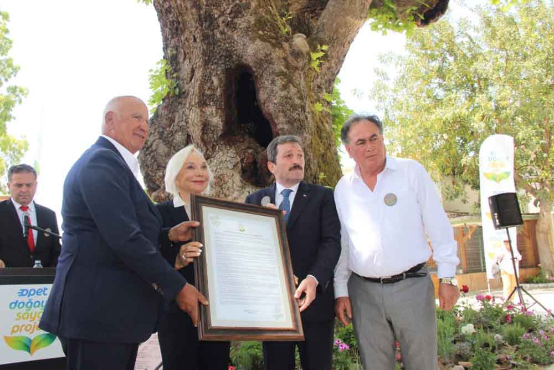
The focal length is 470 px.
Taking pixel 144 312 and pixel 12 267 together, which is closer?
pixel 144 312

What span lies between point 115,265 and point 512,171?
9825 mm

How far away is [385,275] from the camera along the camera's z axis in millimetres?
2865

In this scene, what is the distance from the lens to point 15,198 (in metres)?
5.18

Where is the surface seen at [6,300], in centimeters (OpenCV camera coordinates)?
(-243, 104, 421)

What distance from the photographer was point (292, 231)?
3174mm

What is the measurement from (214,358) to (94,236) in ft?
4.14

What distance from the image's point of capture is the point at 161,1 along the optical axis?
5863mm

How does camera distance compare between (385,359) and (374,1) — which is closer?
(385,359)

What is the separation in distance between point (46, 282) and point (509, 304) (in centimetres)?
607

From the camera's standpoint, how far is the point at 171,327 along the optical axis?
2922mm

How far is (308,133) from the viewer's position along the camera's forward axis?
4992mm

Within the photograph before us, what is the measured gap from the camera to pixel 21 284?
169 inches

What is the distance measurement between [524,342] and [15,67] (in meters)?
21.4

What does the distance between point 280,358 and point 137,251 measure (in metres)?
1.32

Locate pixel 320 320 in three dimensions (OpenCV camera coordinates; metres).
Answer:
(0.28, 0.86, 2.98)

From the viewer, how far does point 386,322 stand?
2865 millimetres

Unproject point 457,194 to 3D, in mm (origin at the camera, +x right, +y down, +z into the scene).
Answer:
(7630, 421, 19750)

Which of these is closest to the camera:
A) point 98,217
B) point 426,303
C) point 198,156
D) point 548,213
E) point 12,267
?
point 98,217

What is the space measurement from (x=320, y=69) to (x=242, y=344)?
3521mm

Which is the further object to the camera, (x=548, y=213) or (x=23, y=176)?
(x=548, y=213)

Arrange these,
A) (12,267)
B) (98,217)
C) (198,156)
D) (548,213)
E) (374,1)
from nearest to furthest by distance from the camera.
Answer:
(98,217)
(198,156)
(12,267)
(374,1)
(548,213)

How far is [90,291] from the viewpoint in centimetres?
210
